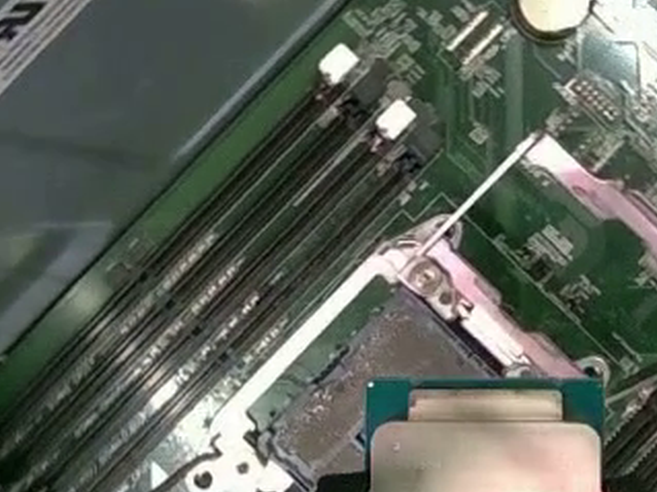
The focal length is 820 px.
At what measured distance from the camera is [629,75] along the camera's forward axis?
21.4cm

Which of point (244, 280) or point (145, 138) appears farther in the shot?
point (244, 280)

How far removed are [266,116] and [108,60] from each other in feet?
0.269

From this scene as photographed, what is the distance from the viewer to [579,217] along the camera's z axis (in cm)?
21.7

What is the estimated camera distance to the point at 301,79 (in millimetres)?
224

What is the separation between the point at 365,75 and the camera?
0.205 meters

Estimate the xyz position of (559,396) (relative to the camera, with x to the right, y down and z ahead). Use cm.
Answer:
(4.4, 2.9, 15.5)

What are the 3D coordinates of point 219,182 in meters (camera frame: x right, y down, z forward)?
(-0.029, -0.018, 0.226)

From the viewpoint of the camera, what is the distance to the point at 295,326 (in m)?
0.227

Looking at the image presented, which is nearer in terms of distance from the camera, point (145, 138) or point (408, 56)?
point (145, 138)

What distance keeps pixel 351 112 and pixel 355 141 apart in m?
0.011

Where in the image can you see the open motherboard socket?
(357, 367)

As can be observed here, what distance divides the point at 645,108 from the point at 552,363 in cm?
7.4

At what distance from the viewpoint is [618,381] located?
0.218 m

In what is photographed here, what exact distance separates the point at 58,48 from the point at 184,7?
30 millimetres

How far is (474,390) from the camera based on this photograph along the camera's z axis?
6.18 inches

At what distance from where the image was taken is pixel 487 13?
21.7cm
